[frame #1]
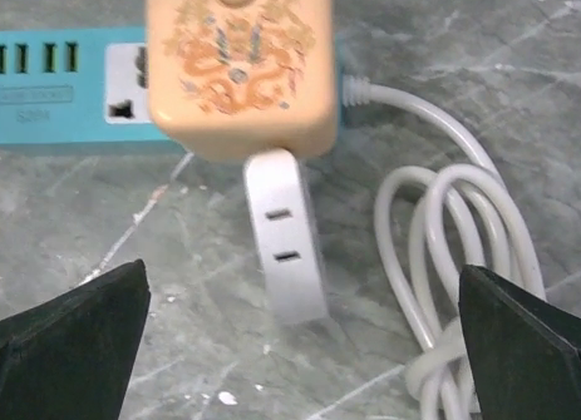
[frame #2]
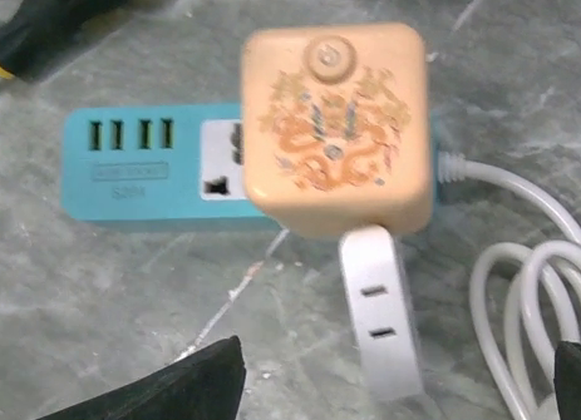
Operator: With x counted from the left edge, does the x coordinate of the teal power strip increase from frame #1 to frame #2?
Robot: yes
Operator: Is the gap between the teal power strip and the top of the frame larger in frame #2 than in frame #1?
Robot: yes
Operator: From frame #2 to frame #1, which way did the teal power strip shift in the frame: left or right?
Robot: left
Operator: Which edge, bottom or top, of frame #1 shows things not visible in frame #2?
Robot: bottom
